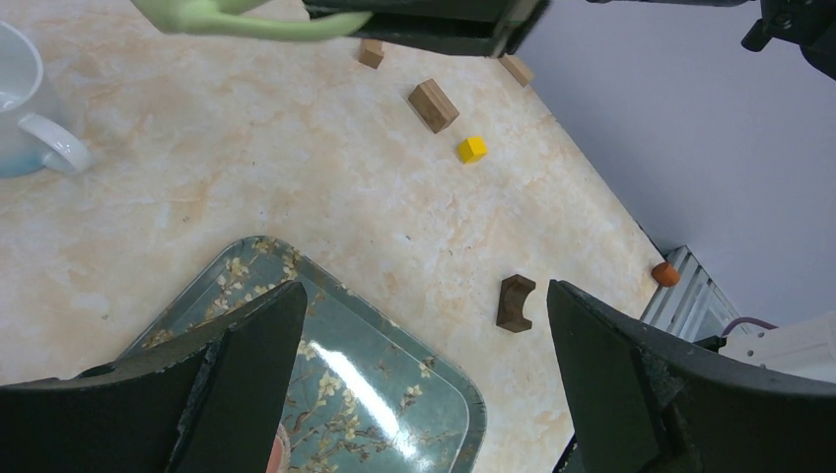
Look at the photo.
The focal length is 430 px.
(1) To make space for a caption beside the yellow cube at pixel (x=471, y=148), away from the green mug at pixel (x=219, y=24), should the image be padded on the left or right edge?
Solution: right
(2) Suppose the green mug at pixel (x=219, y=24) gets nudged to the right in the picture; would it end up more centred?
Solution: yes
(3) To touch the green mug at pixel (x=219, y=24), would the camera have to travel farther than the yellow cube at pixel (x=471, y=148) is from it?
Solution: no
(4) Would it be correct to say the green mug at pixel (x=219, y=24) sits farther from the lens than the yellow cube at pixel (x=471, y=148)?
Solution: no
